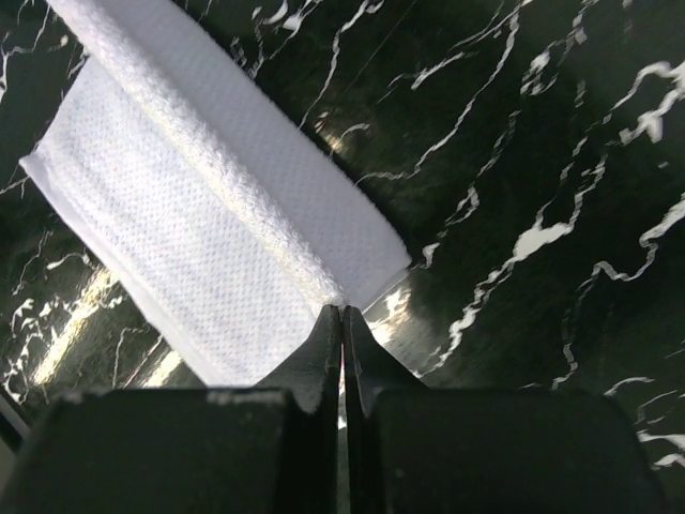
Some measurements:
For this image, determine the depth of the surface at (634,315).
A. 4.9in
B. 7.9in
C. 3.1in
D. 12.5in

B.

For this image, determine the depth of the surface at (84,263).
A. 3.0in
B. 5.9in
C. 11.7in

C.

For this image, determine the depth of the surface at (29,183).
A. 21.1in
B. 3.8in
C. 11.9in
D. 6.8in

C.

